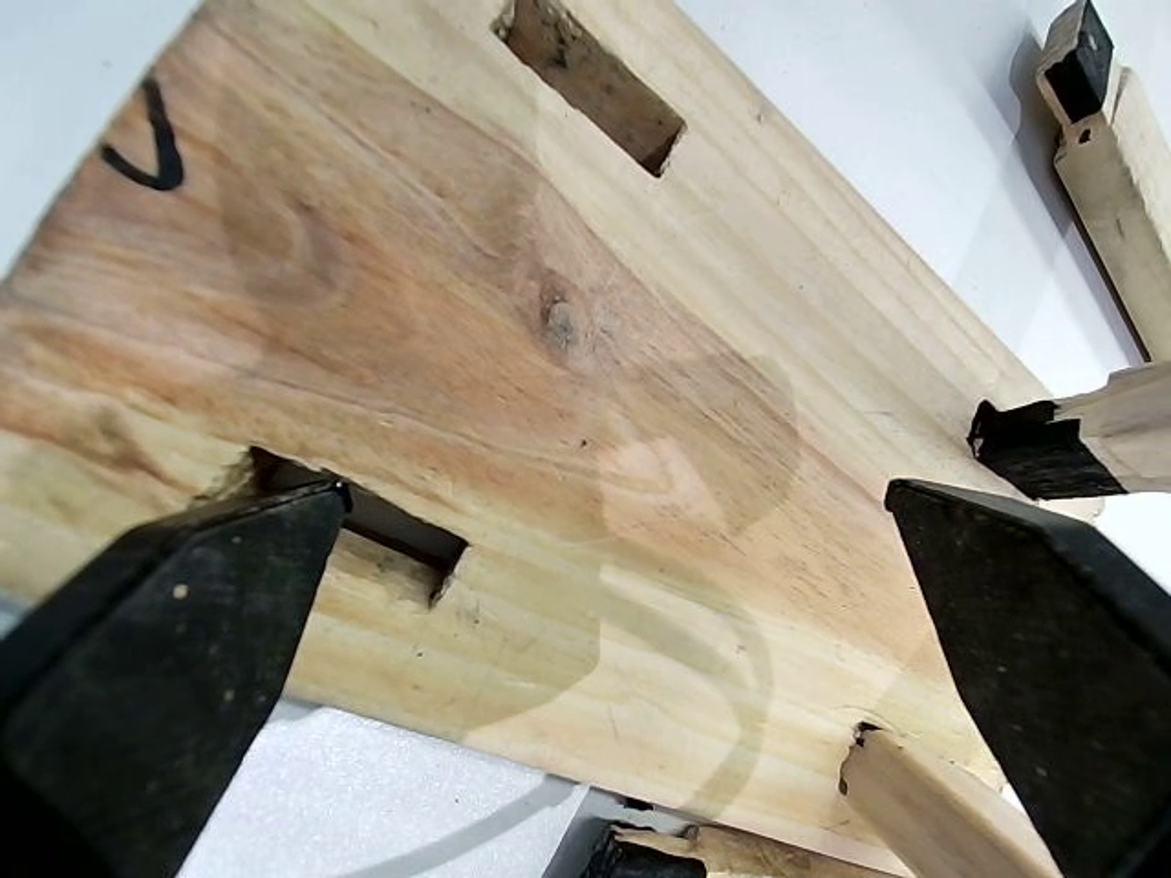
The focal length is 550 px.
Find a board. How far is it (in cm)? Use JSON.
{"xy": [352, 247], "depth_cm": 8.6}
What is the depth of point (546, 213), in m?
0.098
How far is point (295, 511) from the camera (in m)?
0.076
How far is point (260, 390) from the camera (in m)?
0.083
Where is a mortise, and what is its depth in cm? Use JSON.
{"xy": [542, 35], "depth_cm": 11.7}
